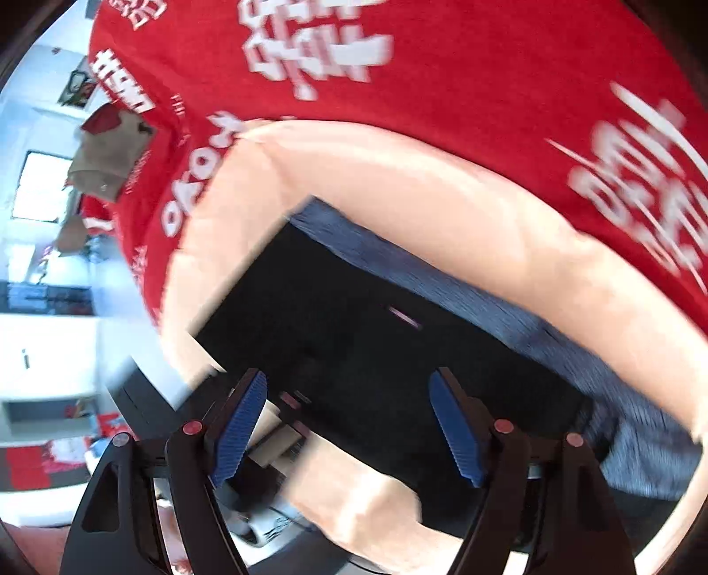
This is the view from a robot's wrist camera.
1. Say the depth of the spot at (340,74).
about 20.2 centimetres
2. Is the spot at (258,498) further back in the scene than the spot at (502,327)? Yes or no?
no
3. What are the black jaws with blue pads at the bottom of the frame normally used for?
They're gripper fingers, used for grasping and holding objects.
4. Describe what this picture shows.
A wide-angle wrist view of black gripper fingers with blue pads over a dark fabric item with a blue-grey band on a cream surface, with red fabric printed with white characters behind it and a bright room off to the left.
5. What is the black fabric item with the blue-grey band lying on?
It's lying on a smooth cream or peach-coloured surface.
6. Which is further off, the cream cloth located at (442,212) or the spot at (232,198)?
the spot at (232,198)
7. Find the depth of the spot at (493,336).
about 20.1 centimetres
